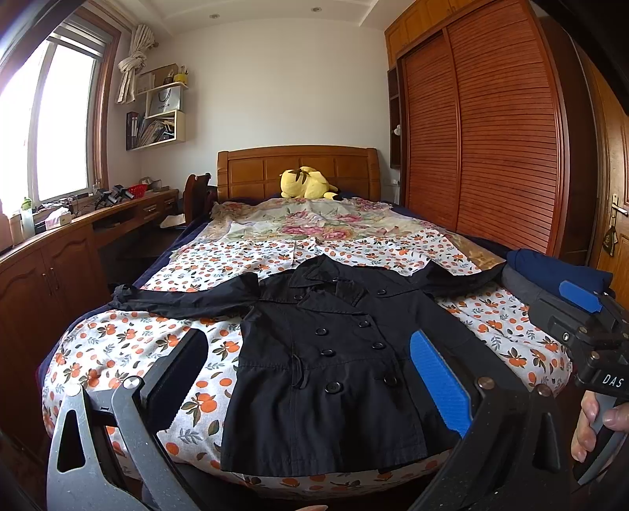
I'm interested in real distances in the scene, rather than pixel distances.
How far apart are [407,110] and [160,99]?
2010mm

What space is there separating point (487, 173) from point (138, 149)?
249.0 centimetres

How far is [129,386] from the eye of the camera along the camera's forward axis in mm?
61

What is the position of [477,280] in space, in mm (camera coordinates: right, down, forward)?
(511, 45, 602)

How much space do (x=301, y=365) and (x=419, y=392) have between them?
0.182 m

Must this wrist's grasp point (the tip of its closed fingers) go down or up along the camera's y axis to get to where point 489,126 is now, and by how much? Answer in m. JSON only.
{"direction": "up", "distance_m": 0.680}

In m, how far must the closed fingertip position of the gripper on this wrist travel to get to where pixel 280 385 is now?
0.224

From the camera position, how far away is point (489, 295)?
1.771ft

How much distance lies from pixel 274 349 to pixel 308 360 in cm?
6.0

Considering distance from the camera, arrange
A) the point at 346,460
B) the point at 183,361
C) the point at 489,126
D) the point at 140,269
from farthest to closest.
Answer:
the point at 140,269 > the point at 489,126 > the point at 346,460 > the point at 183,361

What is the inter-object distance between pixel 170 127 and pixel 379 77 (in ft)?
6.231

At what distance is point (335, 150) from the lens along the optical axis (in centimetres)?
188.8

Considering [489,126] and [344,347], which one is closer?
[344,347]

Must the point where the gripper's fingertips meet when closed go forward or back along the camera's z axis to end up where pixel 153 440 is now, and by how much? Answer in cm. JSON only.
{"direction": "back", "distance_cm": 8.8}

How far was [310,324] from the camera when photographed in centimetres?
47.9

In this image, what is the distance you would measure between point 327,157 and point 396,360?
1.871 metres

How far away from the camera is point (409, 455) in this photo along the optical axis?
19.7 cm

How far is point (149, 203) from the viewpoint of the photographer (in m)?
1.431

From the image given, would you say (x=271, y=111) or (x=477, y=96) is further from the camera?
(x=271, y=111)

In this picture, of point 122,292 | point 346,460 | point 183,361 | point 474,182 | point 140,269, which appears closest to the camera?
point 183,361

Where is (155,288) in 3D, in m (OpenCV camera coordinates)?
(-0.461, 0.069, 0.632)

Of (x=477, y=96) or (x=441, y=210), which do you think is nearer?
(x=477, y=96)

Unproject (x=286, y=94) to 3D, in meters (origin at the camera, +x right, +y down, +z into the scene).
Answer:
(-0.180, -1.470, 1.703)

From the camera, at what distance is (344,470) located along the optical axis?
19.3 cm

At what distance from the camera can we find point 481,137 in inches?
32.26

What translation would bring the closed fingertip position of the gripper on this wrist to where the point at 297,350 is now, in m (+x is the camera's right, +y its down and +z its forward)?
(-0.017, 0.109, 0.265)

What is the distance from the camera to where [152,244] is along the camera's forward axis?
50.52 inches
